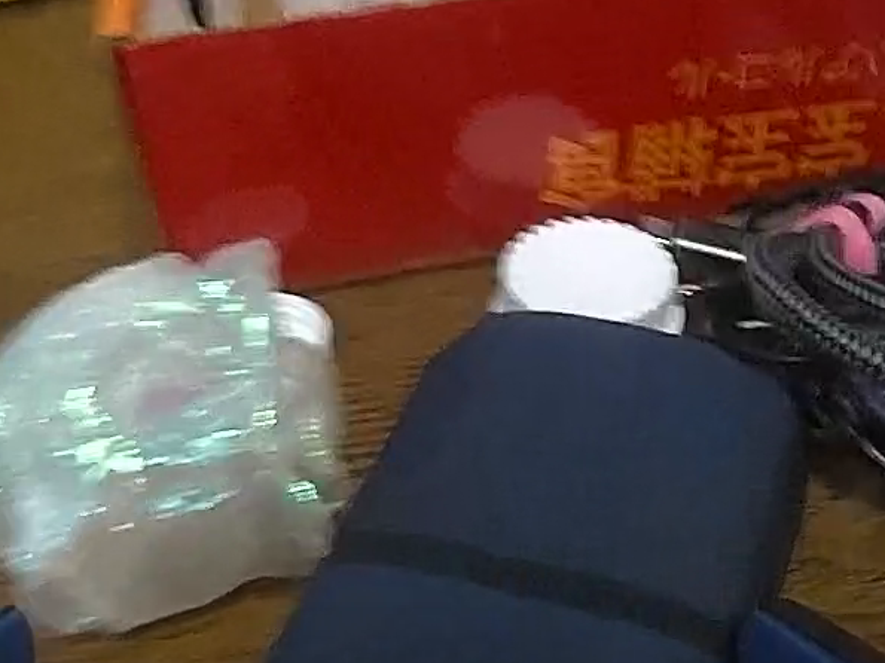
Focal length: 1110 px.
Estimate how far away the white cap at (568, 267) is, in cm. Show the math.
True size ≈ 3.9 cm
Opposite edges: (498, 259), (680, 281)
Size in pixels = √((680 − 498)² + (281 − 259)²) = 183 px
Depth = focal length × true size / size in pixels = 1110 × 3.9 / 183 = 23.7 cm
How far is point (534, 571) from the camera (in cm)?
16.0
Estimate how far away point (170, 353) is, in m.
0.162
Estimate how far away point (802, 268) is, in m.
0.211
